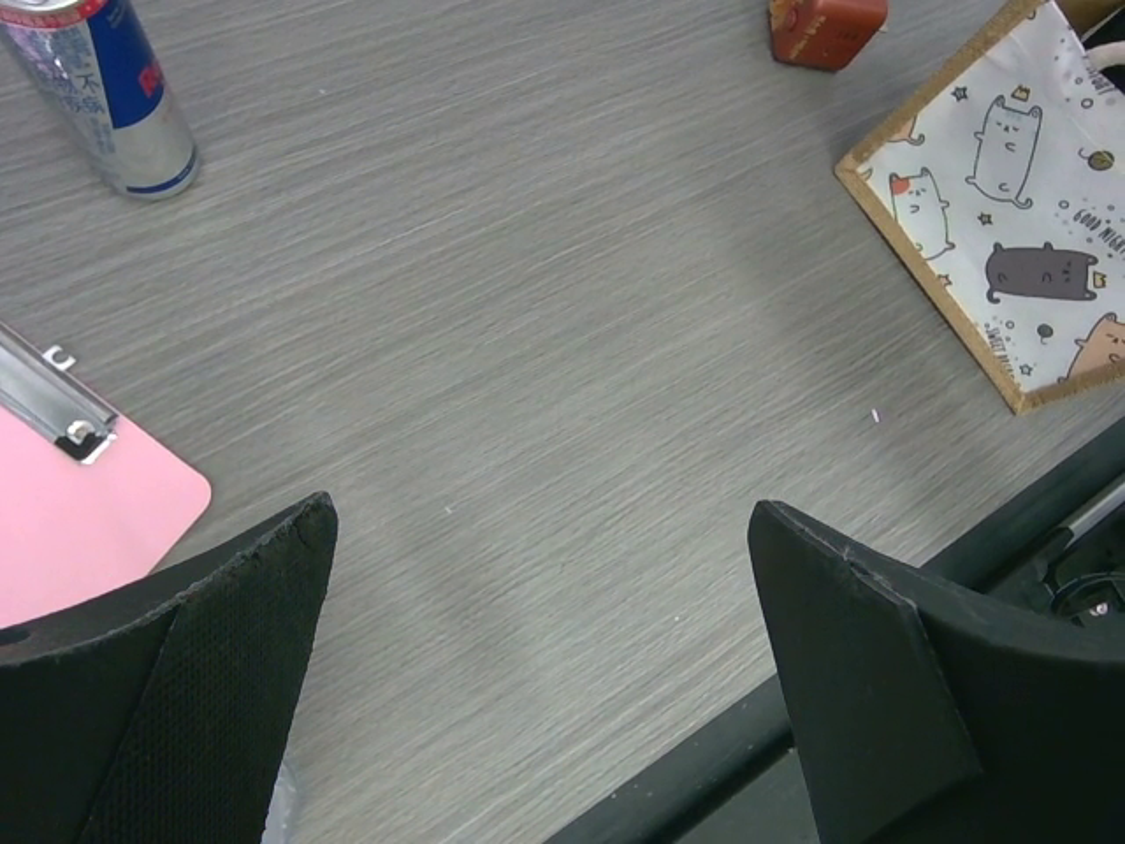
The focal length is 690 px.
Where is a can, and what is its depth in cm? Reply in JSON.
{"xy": [83, 51], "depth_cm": 27.7}
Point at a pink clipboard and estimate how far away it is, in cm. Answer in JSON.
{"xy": [92, 509], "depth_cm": 33.7}
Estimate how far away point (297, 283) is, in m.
0.39
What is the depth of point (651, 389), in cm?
42.2
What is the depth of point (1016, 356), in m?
0.47
